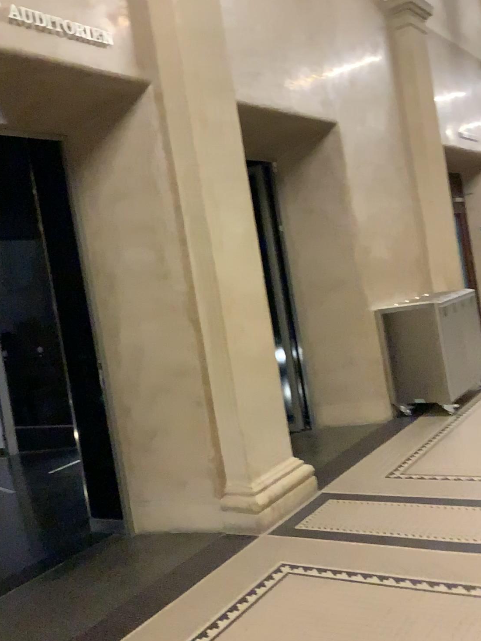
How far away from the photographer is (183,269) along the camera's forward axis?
4196 mm

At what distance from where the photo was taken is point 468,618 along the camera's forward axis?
282 cm

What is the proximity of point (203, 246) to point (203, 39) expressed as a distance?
4.25 ft

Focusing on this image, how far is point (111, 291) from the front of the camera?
14.2 feet

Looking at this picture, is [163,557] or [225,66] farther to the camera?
[225,66]

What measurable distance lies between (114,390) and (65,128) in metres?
1.64

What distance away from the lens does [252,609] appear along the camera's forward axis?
10.4 feet

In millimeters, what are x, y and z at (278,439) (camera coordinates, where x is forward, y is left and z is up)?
(4568, -244, -770)

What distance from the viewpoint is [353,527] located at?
3.94m

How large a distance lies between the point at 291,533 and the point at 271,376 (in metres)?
1.01

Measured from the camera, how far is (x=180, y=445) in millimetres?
4307

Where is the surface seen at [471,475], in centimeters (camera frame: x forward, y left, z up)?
(449, -146, -98)

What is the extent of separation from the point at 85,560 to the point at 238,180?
2474 millimetres

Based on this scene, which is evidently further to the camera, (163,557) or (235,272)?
(235,272)

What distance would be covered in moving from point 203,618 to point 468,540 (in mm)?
1389

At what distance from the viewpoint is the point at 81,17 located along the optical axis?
12.0 ft

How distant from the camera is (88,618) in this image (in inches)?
131

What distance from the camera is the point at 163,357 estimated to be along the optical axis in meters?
4.28

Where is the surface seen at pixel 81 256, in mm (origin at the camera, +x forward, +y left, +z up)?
(4349, 996, 405)

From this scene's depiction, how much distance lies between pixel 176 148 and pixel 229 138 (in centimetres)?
39
